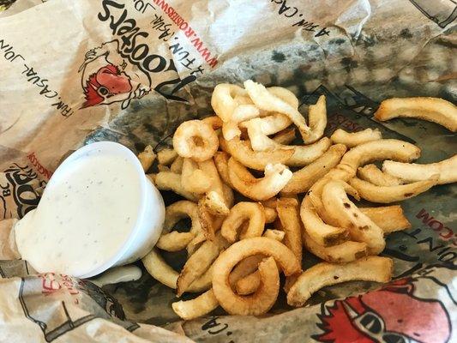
width of the ramekin of ranch?
Answer: Around 71 millimeters, I'd say.
What size is the single curly fry seen at (339,276) along its longest edge?
Answer: My estimate is 49 millimeters.
Report the depth value at the single curly fry seen at (339,276).
Answer: Estimated at 389 millimeters.
